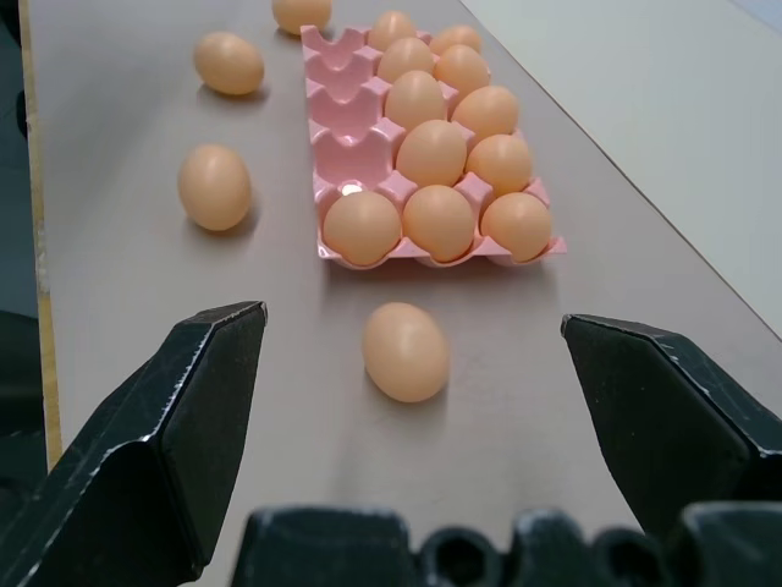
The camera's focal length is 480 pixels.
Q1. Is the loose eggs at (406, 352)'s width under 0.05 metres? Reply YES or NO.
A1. YES.

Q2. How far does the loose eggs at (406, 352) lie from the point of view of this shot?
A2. 20.9 centimetres.

